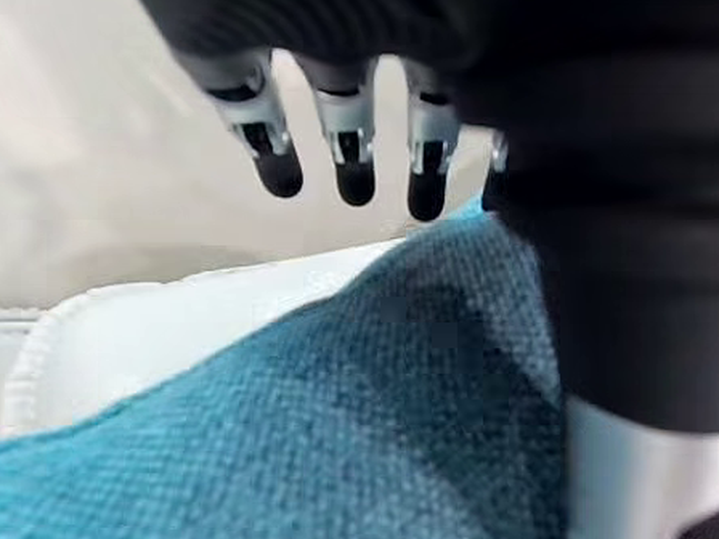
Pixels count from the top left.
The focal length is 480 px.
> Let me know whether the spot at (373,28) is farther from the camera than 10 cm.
nope
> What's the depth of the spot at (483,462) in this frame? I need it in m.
roughly 0.080 m
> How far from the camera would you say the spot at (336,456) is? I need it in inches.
roughly 3.4 in
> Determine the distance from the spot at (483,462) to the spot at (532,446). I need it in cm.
roughly 0.9 cm
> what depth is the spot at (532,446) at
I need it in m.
roughly 0.080 m
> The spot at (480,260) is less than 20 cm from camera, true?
yep
